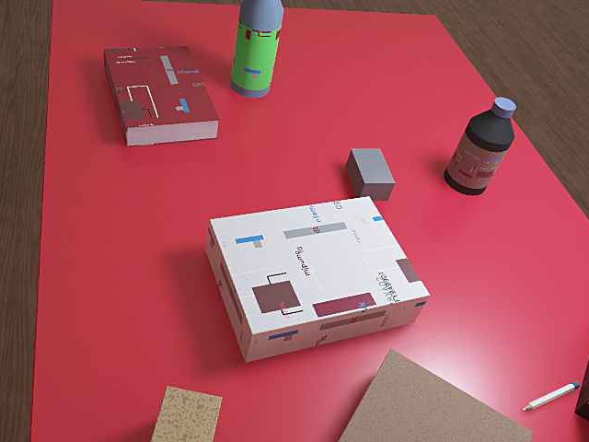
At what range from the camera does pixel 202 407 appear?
1.794ft

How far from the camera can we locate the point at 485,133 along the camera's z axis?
0.847 metres

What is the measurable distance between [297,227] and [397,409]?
0.789 feet

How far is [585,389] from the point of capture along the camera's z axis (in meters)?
0.692

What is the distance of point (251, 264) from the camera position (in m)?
0.674

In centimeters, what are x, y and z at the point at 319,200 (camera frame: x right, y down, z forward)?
(3.6, -2.9, 85.0)

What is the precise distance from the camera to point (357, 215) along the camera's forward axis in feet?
2.495

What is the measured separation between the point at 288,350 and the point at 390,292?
13.2 centimetres

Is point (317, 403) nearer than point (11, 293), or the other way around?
point (317, 403)

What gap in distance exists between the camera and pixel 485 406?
2.015ft

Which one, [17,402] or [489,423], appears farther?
[17,402]

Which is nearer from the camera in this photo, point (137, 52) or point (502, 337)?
point (502, 337)

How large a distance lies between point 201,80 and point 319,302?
0.448 meters

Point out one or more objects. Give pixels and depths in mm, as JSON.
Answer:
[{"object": "pencil", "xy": [552, 396], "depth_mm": 689}, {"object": "box", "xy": [311, 275], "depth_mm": 679}, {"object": "book", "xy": [159, 96], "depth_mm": 887}, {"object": "bottle", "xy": [481, 149], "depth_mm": 858}]

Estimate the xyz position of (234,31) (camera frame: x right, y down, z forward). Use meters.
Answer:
(-0.112, -0.352, 1.121)

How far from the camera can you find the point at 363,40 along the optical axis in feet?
3.898

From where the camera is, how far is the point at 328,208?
0.759m

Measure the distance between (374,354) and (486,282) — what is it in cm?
20.8
